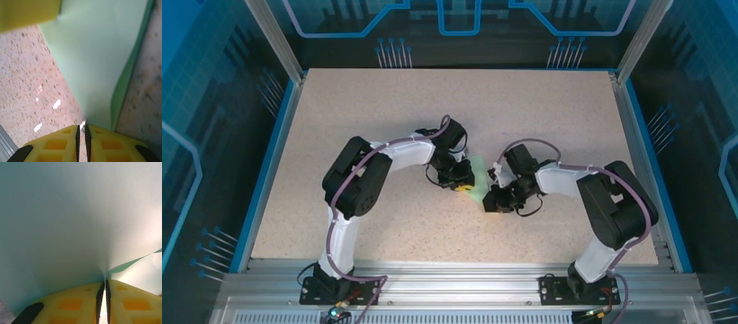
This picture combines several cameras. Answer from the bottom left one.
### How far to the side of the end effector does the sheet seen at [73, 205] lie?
Left 1.1 centimeters.

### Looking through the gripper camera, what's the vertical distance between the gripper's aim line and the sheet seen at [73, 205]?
Up 5.5 centimeters.

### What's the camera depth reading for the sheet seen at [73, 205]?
5.6 centimeters.

